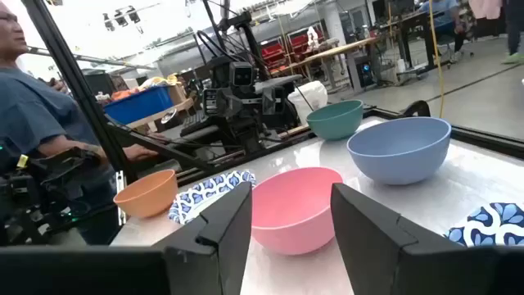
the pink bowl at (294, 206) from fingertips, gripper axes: Right by 3.6 cm, then down by 17.1 cm, then forward by 25.8 cm.
